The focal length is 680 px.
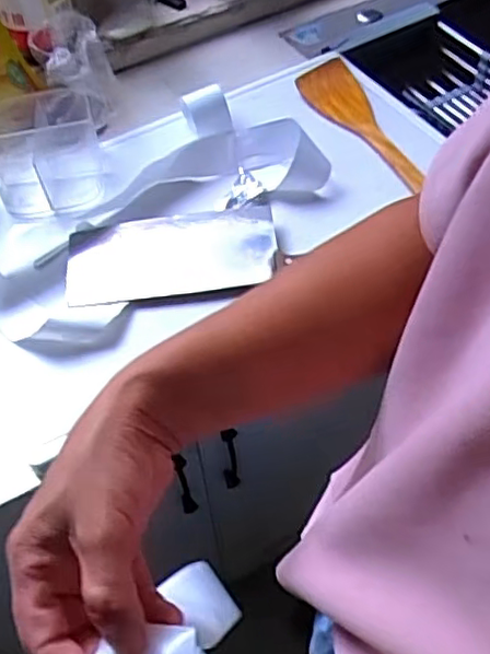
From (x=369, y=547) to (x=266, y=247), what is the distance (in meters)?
0.481

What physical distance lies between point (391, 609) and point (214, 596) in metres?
0.186

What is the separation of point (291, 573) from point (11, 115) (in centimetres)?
73.9

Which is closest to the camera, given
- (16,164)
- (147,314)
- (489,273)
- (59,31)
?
(489,273)

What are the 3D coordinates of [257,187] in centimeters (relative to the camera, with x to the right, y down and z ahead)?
(1.4, -16.1, 79.1)

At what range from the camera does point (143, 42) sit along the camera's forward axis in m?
1.001

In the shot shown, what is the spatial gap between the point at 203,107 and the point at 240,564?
0.763 metres

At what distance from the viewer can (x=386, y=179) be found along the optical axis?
79.6 centimetres

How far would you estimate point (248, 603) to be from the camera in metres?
1.176

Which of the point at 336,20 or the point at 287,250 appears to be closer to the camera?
the point at 287,250

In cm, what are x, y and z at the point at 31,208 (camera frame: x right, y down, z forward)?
(-25.1, -13.9, 78.7)

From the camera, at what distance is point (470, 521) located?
0.753 feet

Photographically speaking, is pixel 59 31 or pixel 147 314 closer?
pixel 147 314

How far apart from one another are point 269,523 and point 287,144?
669 millimetres

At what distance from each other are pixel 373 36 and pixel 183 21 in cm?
28.6

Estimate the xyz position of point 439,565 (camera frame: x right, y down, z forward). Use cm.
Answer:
(7.1, 8.8, 25.2)

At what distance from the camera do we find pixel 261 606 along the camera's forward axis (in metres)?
1.165

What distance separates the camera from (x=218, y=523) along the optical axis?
1164mm

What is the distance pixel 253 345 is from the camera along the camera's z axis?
1.163 ft

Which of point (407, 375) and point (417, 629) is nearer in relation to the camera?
point (417, 629)

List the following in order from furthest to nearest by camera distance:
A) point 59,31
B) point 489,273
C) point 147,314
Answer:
point 59,31, point 147,314, point 489,273

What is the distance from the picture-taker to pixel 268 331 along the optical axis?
1.175 feet

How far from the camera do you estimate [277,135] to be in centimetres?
81.8
